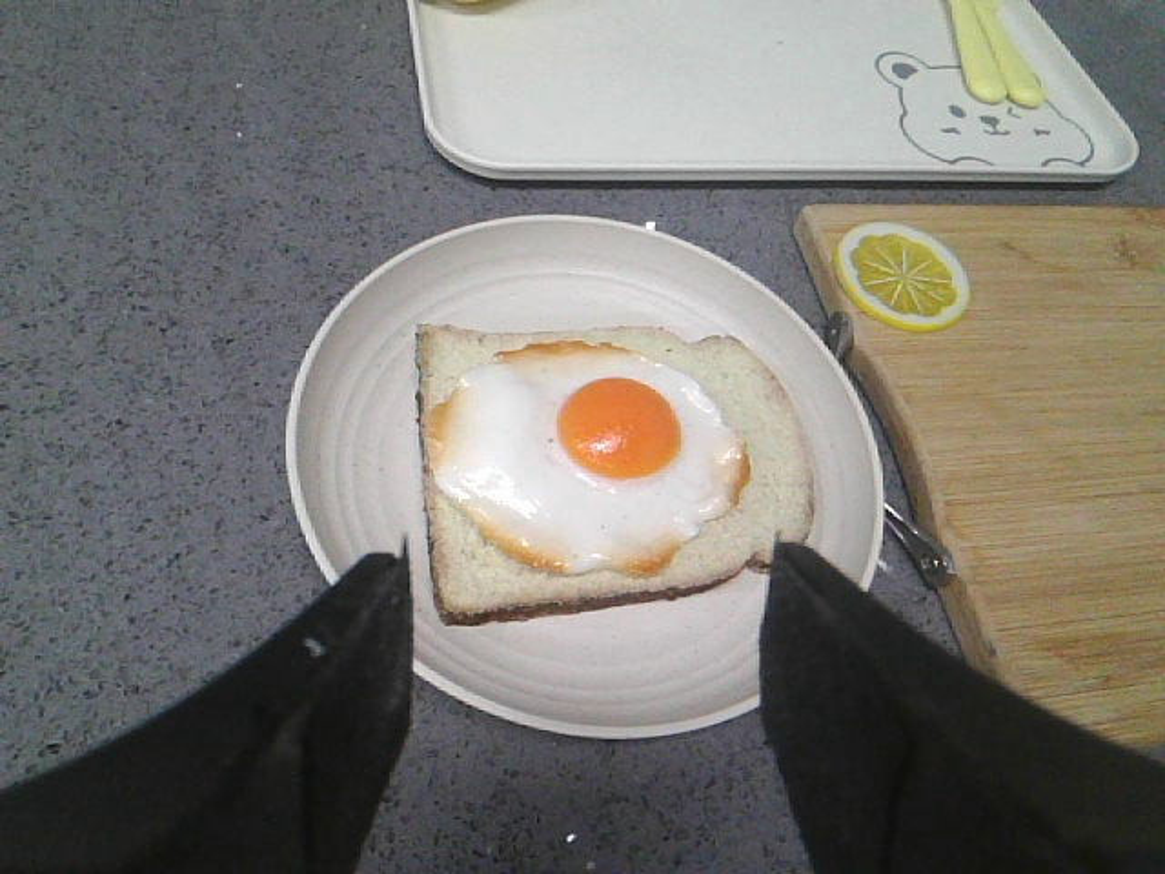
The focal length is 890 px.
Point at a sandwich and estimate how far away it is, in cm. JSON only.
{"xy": [610, 467], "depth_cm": 29.1}
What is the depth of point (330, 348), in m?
0.302
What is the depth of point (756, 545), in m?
0.295
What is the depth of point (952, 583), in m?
0.307
